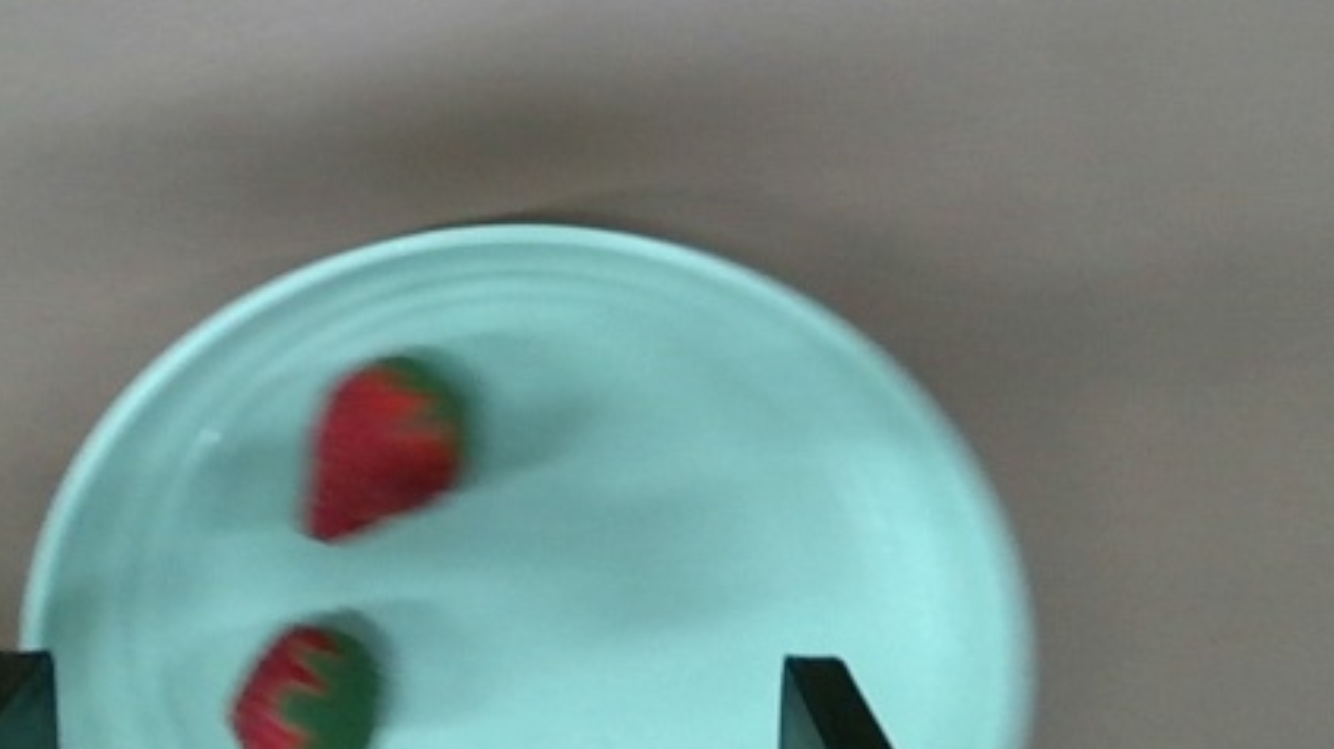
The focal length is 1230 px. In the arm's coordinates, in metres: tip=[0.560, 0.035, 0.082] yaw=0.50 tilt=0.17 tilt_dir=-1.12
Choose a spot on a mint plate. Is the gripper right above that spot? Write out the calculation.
Mint plate: at (870, 459)
Going straight down, the gripper lands at: (449, 440)
Gap right in the image ≈ 0.084 m
Gap up in the image ≈ -0.009 m
Image right, in the arm's axes = (cos(yaw), sin(yaw)) = (cos(0.50), sin(0.50)) = (0.878, 0.479)
Image up, in the arm's axes = (-sin(yaw), cos(yaw)) = (-0.479, 0.878)
Move = gap right · image right + gap up · image up = 0.084 · (0.878, 0.479) + (-0.009) · (-0.479, 0.878) = (0.078, 0.032) m
Target = tip + move = (0.560, 0.035) + (0.078, 0.032) = (0.638, 0.067) m
Distance to move = √(0.078² + 0.032²) = 0.084 m
Lined up (within 0.02 m)? 0.084 ≥ 0.02, so no
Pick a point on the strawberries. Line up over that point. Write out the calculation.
Strawberries: at (384, 444)
Going straight down, the gripper lands at: (449, 440)
Gap right in the image ≈ -0.013 m
Gap up in the image ≈ 0.001 m
Image right, in the arm's axes = (cos(yaw), sin(yaw)) = (cos(0.50), sin(0.50)) = (0.878, 0.479)
Image up, in the arm's axes = (-sin(yaw), cos(yaw)) = (-0.479, 0.878)
Move = gap right · image right + gap up · image up = -0.013 · (0.878, 0.479) + 0.001 · (-0.479, 0.878) = (-0.012, -0.005) m
Target = tip + move = (0.560, 0.035) + (-0.012, -0.005) = (0.548, 0.030) m
Distance to move = √((-0.012)² + (-0.005)²) = 0.013 m
Lined up before the move (within 0.02 m)? 0.013 < 0.02, so yes
